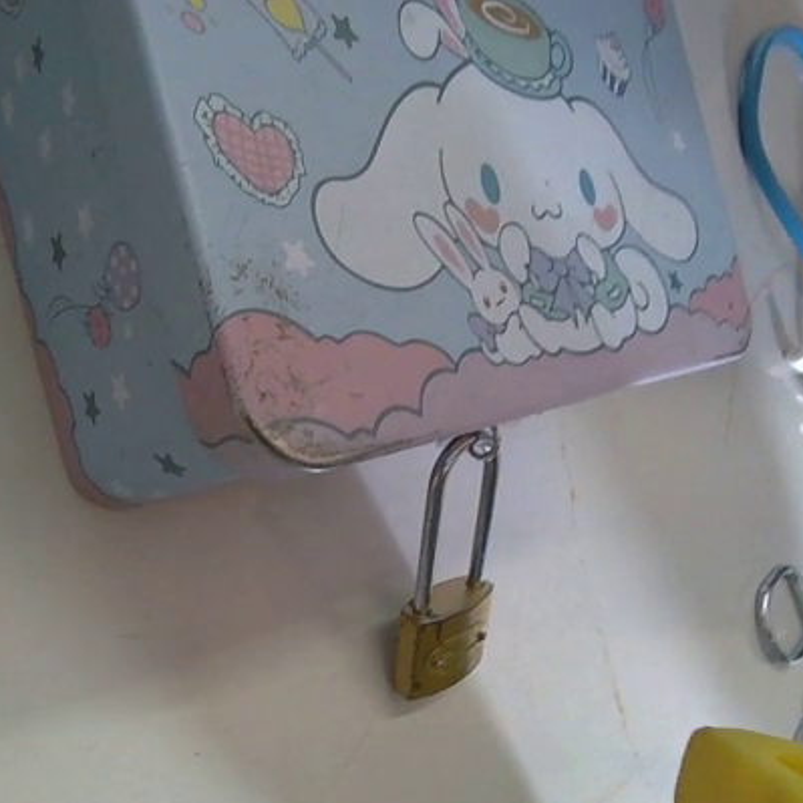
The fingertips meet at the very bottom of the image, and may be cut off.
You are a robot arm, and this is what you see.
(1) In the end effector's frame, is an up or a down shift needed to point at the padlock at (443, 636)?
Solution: Down
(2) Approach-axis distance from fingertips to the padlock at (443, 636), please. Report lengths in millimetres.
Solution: 97 mm
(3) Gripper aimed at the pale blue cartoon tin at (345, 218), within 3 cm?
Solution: No
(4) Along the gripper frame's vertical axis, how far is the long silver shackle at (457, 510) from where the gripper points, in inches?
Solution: Down: 1.8 in
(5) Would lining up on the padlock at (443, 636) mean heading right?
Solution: Yes
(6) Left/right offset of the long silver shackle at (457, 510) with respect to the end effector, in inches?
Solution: Right: 1.7 in
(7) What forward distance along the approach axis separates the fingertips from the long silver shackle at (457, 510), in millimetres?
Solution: 144 mm
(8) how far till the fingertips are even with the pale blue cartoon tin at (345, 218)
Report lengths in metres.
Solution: 0.066 m
